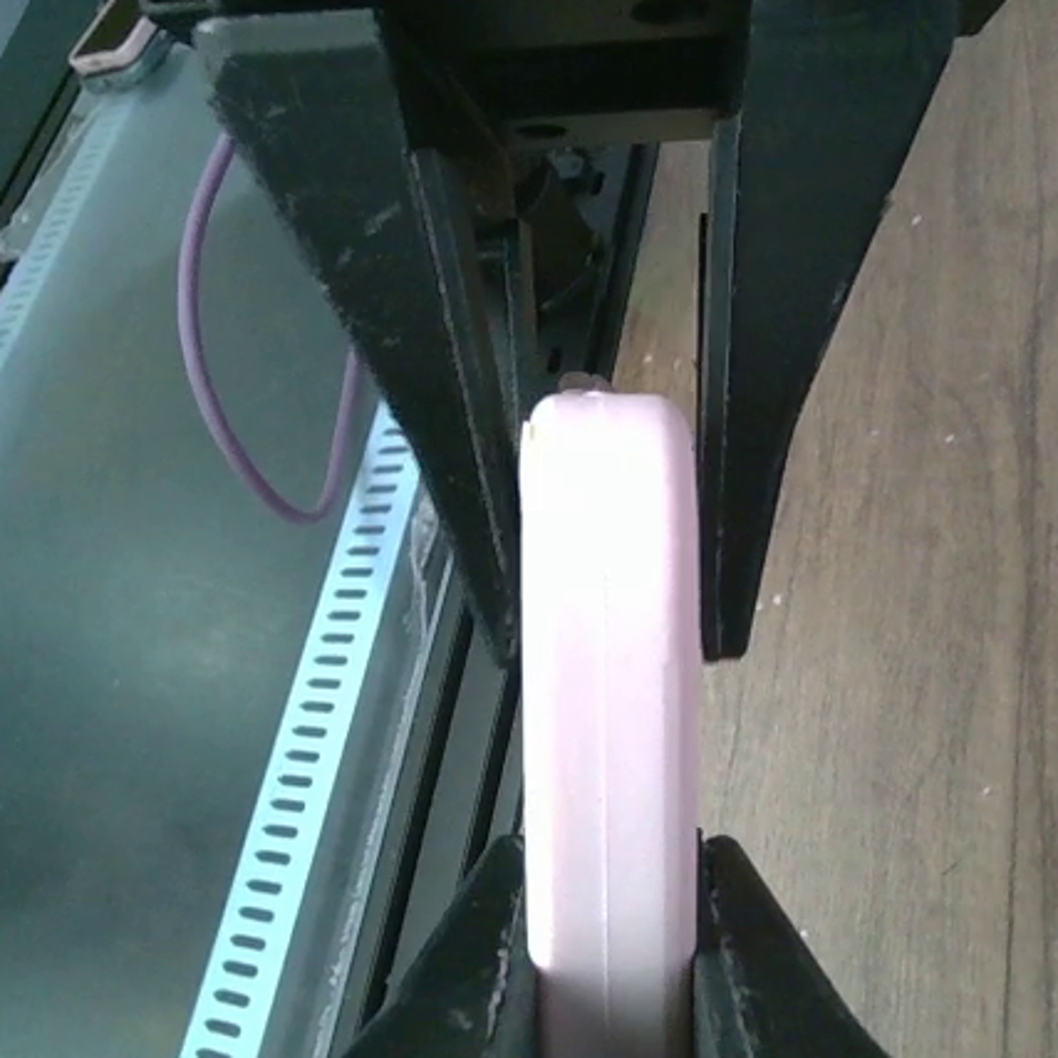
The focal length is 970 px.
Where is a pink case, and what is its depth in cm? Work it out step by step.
Position in the image: (608, 457)
Endpoints: (526, 769), (697, 767)
Span in the image = sqrt((697 - 526)**2 + (769 - 767)**2) = 171 px
True span ~ 1.2 cm
Depth = focal length * true span / span in the image = 970 * 1.2 / 171 = 6.8 cm
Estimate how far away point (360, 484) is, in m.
0.483
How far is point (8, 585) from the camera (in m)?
0.554
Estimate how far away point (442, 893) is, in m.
0.379
